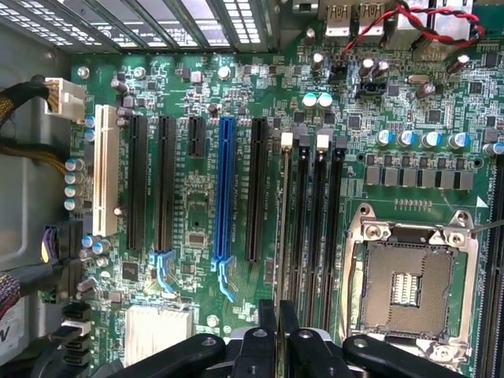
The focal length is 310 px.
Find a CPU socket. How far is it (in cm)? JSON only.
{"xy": [413, 276], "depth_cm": 19.0}
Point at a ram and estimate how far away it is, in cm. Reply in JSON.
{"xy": [280, 236], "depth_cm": 19.5}
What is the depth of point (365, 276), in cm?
19.3
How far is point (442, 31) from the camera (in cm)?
15.3
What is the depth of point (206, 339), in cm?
9.3
